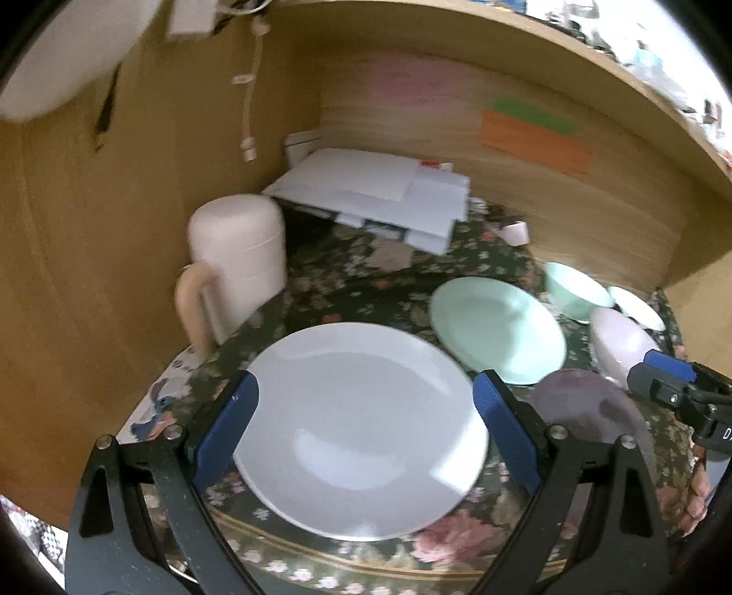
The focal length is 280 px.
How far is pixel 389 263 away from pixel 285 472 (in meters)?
0.256

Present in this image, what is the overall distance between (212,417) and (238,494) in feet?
0.477

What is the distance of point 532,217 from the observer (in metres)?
0.409

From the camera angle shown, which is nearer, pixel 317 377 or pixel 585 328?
pixel 317 377

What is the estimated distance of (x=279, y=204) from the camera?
30.6 centimetres

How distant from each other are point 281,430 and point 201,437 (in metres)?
0.136

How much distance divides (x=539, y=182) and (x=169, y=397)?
560mm

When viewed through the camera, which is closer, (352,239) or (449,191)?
(449,191)

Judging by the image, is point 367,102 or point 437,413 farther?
point 367,102

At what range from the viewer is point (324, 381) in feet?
0.756

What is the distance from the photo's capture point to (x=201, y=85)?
0.151 metres

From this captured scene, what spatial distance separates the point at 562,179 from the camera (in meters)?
0.354

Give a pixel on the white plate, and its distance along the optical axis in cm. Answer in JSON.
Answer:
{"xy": [361, 430], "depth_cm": 20.1}

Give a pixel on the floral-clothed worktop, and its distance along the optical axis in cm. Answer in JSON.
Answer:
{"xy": [347, 284], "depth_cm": 35.8}

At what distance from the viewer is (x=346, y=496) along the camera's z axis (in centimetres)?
15.5

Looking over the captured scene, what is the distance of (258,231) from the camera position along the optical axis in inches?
7.64

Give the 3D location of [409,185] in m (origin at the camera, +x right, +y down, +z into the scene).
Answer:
(0.049, -0.122, 0.295)

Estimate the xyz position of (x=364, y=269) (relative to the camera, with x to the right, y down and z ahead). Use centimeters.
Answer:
(-0.2, -3.1, 34.7)

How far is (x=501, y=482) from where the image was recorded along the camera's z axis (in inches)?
6.46
